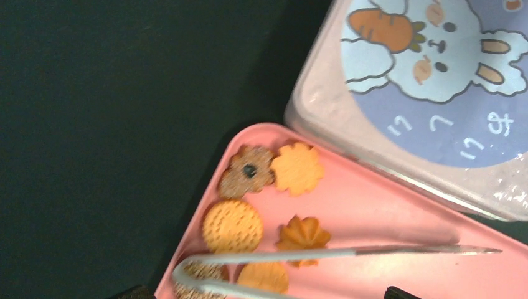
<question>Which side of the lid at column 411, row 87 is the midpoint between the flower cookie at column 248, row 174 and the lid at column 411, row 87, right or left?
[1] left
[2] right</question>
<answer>1</answer>
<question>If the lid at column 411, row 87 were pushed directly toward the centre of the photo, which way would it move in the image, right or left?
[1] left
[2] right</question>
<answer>1</answer>
